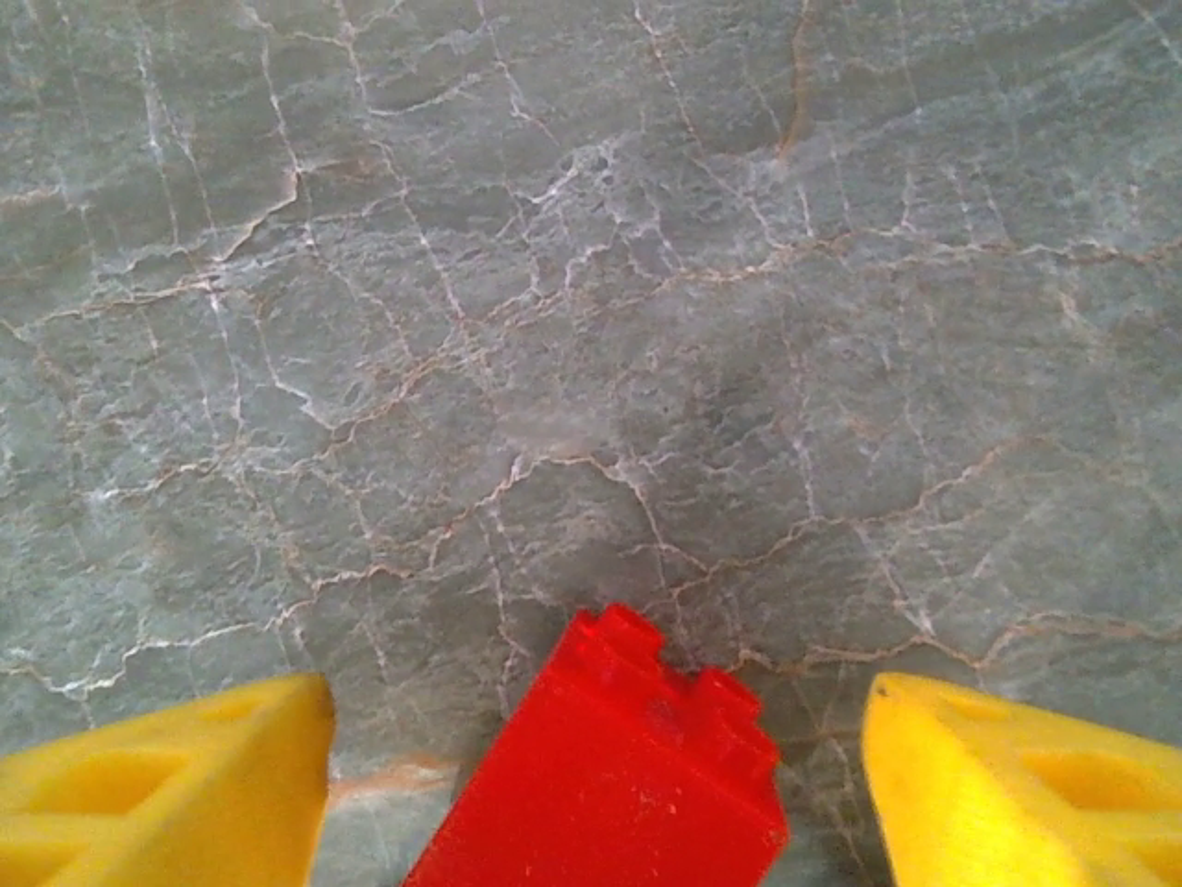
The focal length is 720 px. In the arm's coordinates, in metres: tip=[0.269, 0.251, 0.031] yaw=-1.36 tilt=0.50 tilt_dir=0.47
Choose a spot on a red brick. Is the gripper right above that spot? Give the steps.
Red brick: pixel (601, 786)
Where the gripper would land: (601, 709)
Error right in the picture: about 0.002 m
Error up in the picture: about -0.004 m
Picture right, in the arm's axes = (cos(yaw), sin(yaw)) = (cos(-1.36), sin(-1.36)) = (0.209, -0.978)
Picture up, in the arm's axes = (-sin(yaw), cos(yaw)) = (0.978, 0.209)
Move = error right * picture right + error up * picture up = 0.002 * (0.209, -0.978) + (-0.004) * (0.978, 0.209) = (-0.003, -0.003) m
Target = tip + move = (0.269, 0.251) + (-0.003, -0.003) = (0.266, 0.248) m
Distance to move = sqrt((-0.003)^2 + (-0.003)^2) = 0.004 m
Lined up (within 0.02 m)? 0.004 < 0.02, so yes
